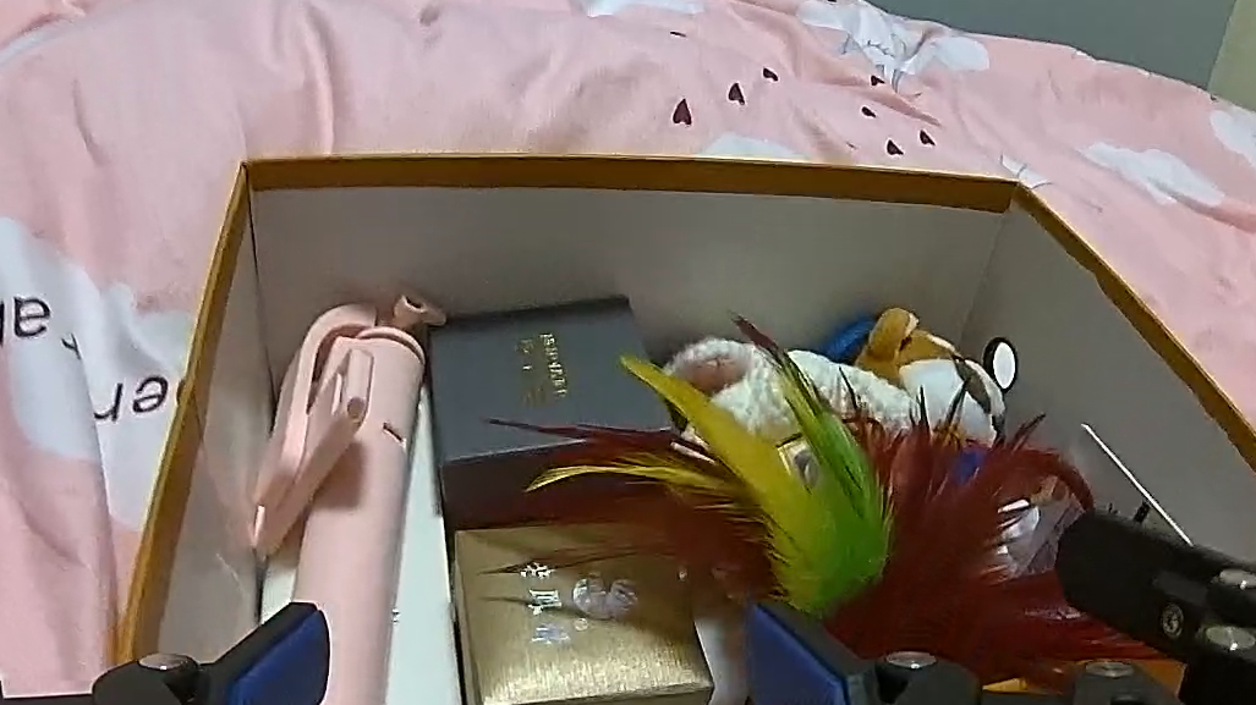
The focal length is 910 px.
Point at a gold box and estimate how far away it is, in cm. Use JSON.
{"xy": [582, 657], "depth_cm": 22.1}
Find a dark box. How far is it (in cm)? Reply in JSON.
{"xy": [535, 365], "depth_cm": 29.7}
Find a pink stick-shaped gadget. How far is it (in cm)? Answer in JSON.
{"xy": [344, 420], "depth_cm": 24.0}
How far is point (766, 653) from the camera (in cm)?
12.4
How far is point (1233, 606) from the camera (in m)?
0.11
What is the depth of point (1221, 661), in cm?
9.8
